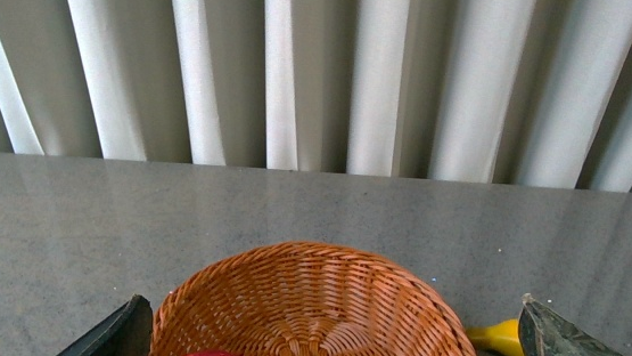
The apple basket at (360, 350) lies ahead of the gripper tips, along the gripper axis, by 0.20 meters.
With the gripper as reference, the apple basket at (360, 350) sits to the right.
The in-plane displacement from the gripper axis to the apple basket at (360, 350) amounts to 0.05 meters to the right and 0.22 meters down.
